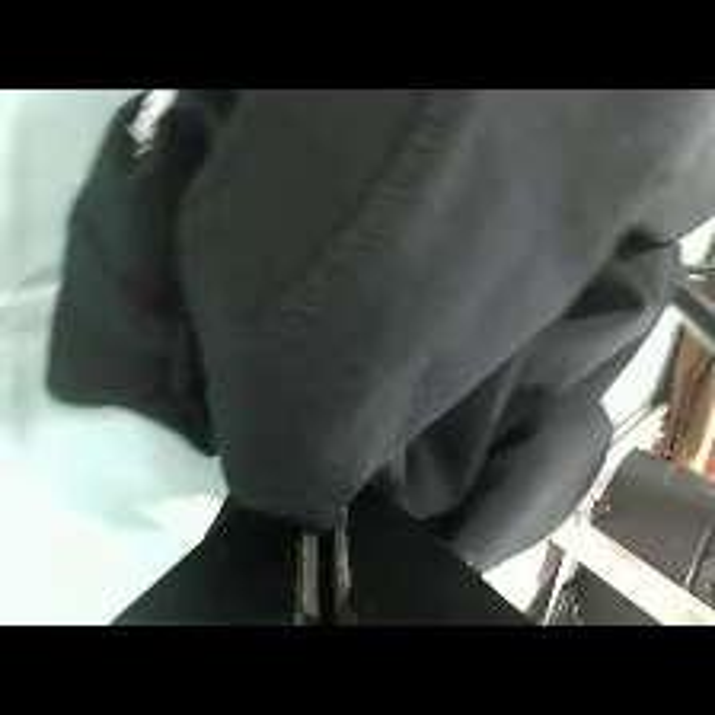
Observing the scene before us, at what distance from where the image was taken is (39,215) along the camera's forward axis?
150 millimetres

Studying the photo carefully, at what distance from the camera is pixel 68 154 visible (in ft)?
0.49

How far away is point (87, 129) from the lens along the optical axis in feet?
0.49

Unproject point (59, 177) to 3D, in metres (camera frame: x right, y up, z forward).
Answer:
(-0.054, 0.038, 0.150)

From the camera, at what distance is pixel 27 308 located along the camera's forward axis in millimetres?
156

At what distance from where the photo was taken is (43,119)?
0.468 ft

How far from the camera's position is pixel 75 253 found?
158 mm

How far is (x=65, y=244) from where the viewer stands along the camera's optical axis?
0.16 metres

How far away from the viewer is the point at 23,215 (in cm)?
14.7

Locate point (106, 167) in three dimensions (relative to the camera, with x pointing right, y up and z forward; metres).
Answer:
(-0.045, 0.041, 0.154)

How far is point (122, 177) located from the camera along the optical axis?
0.509 ft

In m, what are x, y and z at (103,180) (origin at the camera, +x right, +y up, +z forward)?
(-0.046, 0.038, 0.154)
